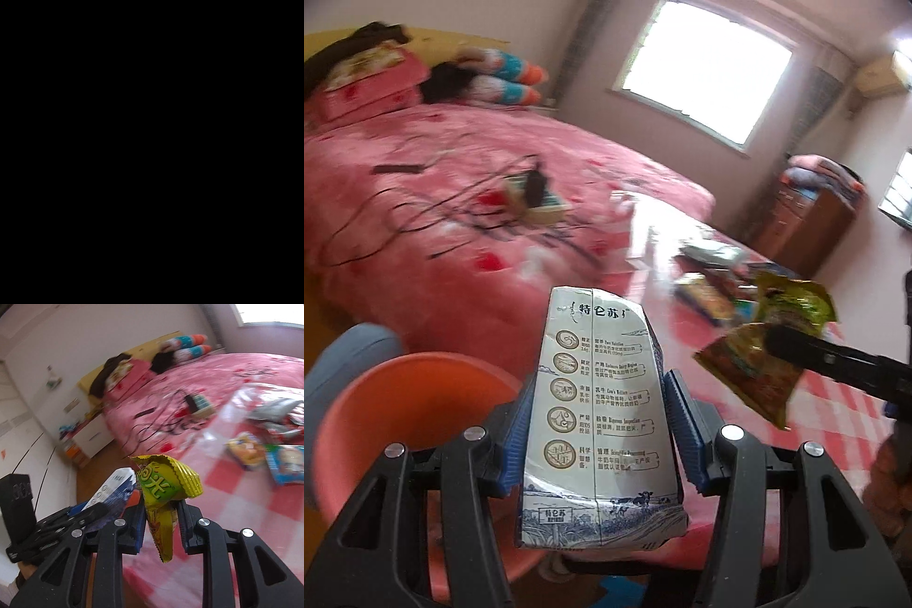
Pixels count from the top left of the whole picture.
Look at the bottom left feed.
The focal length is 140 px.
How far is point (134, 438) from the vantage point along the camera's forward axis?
2.234ft

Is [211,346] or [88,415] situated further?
[211,346]

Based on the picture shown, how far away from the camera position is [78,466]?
6.617 feet

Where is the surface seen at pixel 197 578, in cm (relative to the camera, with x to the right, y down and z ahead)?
(4.9, 14.5, 11.7)

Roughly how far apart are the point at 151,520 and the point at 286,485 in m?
0.19

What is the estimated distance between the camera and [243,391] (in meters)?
0.34

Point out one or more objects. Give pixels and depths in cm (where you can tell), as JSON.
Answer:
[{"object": "blue packet", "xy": [296, 465]}, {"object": "yellow-green snack wrapper", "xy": [163, 488], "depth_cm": 8.4}, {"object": "yellow packet", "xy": [244, 449], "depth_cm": 19.9}, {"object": "checked table", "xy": [268, 514], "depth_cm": 12.5}, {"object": "carton", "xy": [113, 493]}]

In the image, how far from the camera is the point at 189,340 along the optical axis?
1.49 metres

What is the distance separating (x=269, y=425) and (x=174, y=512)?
0.727ft

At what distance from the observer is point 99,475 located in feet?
5.09

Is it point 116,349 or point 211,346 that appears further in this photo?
point 211,346

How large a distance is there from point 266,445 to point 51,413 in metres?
2.33

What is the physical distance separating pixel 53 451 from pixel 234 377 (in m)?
2.15

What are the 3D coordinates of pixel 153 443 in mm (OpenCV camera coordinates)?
(6, -48, 542)

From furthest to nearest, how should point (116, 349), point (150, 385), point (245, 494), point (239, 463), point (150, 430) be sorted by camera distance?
1. point (116, 349)
2. point (150, 385)
3. point (150, 430)
4. point (239, 463)
5. point (245, 494)

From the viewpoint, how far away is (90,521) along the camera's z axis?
0.474 ft

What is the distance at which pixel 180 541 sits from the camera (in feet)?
0.54

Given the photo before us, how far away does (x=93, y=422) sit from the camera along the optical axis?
167.5cm
